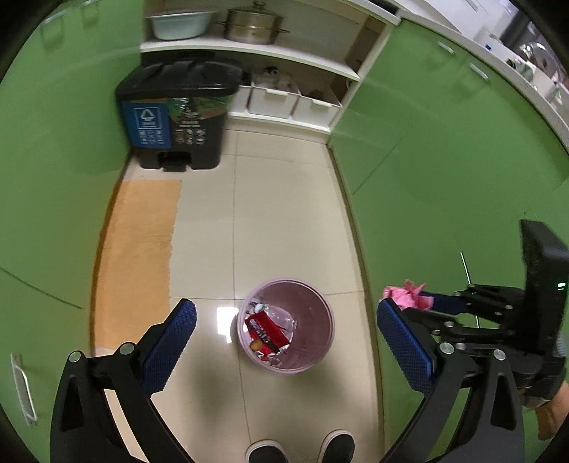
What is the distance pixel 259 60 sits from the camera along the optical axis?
816mm

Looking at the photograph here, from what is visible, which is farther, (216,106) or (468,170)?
(216,106)

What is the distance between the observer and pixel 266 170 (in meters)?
0.877

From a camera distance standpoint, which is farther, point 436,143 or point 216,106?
point 216,106

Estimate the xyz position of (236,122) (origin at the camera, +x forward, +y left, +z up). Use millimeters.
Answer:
(906, 240, 556)

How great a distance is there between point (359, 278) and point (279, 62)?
1097 mm

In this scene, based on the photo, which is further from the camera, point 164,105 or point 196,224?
point 196,224

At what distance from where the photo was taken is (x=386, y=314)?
0.316 feet

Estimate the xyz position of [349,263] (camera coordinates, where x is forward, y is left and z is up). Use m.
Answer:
(0.804, -0.234, -0.084)

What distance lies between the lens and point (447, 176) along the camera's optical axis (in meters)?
0.419

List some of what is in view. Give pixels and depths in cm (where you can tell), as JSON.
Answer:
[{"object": "small brown nut shell", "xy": [255, 344]}, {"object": "red wrapper", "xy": [265, 329], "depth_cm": 57.2}, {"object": "small pink bin", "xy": [288, 326], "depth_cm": 60.0}]

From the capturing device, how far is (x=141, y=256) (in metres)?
0.587

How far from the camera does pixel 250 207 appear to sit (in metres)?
0.780

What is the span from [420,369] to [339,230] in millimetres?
816

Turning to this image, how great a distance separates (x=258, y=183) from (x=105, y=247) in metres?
0.628

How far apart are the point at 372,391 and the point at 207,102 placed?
1089 mm

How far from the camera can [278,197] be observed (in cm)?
83.5

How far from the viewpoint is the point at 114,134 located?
497 millimetres
